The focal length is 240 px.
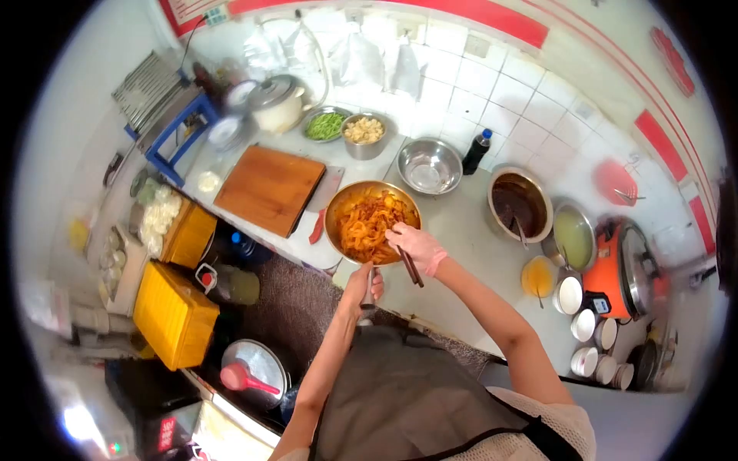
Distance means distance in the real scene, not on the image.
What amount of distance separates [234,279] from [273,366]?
535 millimetres

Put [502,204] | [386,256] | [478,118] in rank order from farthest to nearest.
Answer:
[502,204]
[478,118]
[386,256]

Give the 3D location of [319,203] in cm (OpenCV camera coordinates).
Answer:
(-19.2, -11.1, 78.0)

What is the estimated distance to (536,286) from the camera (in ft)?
2.106

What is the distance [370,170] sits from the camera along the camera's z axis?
93.5 centimetres

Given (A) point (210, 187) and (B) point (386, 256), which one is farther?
(A) point (210, 187)

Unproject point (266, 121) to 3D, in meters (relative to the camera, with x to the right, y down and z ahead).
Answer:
(-0.447, -0.466, 0.804)

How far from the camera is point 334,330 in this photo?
42.4 centimetres

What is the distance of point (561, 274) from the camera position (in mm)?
620

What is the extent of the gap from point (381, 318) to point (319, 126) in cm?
108.1

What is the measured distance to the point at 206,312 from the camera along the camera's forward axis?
0.820 m

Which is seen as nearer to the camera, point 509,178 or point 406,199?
point 406,199

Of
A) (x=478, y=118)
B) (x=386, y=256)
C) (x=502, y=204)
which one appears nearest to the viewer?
(x=386, y=256)

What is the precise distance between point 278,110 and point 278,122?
55mm

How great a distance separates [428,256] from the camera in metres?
0.465

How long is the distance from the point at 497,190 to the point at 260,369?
131.7 cm

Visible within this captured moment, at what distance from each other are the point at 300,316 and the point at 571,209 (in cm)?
151.3

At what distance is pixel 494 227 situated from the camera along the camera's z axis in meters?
0.729

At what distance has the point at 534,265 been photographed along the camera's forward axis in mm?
643

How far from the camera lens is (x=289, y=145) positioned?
842 millimetres

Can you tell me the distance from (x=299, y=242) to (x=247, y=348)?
74.9cm

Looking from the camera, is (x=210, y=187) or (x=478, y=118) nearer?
(x=478, y=118)

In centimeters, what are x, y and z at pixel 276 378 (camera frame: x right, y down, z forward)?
(-47.8, 68.5, 91.6)
